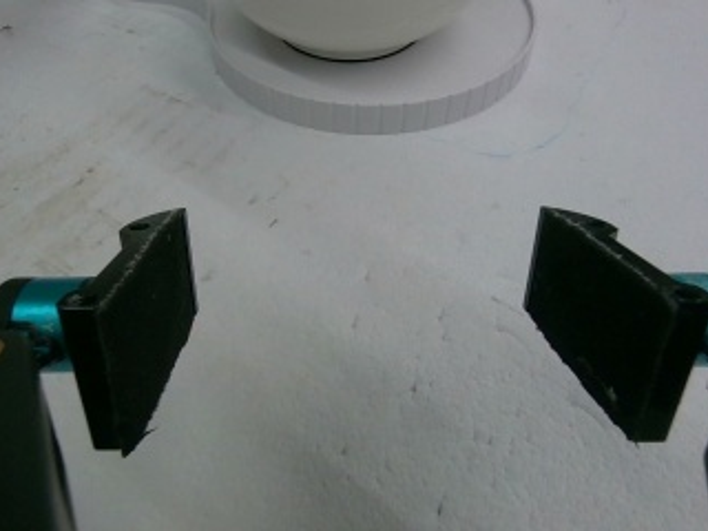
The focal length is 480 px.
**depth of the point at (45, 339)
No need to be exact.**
around 7 cm

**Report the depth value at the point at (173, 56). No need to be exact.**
around 25 cm

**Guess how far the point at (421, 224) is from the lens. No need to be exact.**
around 18 cm

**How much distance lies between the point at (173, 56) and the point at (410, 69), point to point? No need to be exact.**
around 12 cm

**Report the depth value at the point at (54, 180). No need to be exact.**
around 19 cm

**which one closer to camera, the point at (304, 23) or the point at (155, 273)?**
the point at (155, 273)

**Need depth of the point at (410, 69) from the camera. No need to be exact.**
around 22 cm

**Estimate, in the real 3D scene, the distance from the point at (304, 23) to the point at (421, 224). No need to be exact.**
around 9 cm

